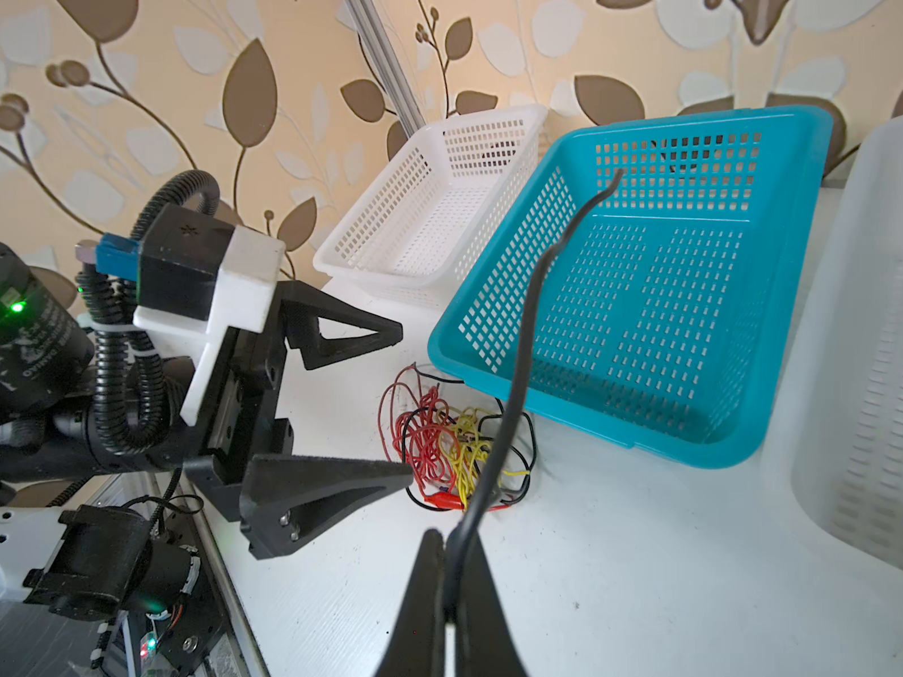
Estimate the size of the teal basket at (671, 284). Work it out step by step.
Real size ≈ 25.9 cm
Edges: (498, 228), (794, 296)
Apparent size = √((794 − 498)² + (296 − 228)²) = 304 px
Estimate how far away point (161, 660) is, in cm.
39.5
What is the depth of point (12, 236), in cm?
49.2
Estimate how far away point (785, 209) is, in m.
0.33
